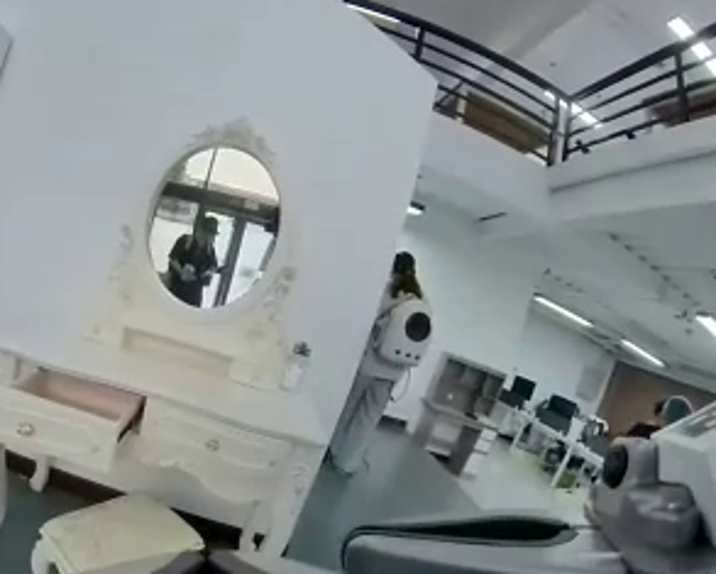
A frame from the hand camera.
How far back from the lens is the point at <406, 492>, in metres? 2.907 m from the camera.
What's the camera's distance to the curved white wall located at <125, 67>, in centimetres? Somewhere near 111.0 cm.
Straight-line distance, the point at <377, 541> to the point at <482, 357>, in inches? 194.5 in
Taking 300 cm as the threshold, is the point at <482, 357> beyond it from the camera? Yes
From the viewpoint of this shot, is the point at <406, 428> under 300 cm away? No
